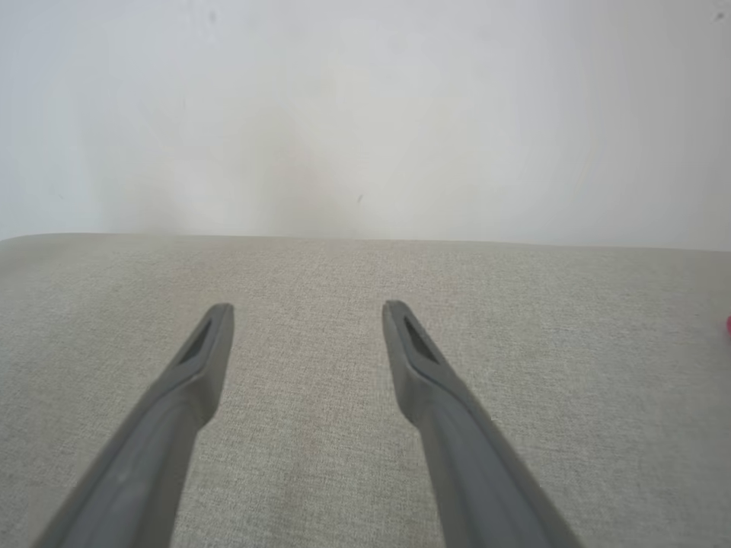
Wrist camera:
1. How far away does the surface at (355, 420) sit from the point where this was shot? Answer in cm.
Roughly 19.4 centimetres.
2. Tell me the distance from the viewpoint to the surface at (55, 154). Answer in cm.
Roughly 59.3 centimetres.
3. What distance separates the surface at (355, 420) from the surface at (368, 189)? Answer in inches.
Roughly 16.1 inches.
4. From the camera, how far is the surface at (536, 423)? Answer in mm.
Roughly 193 millimetres.
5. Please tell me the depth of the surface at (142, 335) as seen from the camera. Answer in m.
Roughly 0.257 metres.
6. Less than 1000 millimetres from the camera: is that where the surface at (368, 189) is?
Yes.
